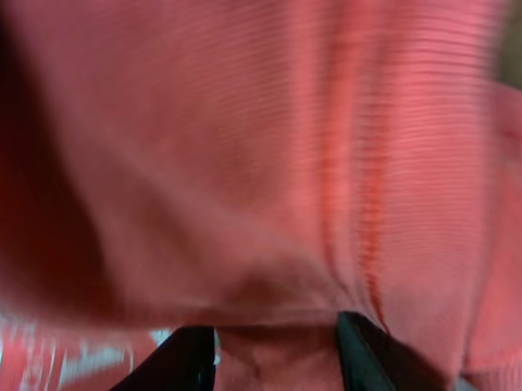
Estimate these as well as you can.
The planar move that aligns the end effector with the red fabric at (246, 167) is 1.1 cm to the left and 3.7 cm up.
Only counting the approach direction, the red fabric is forward of the fingertip plane by 2.0 cm.
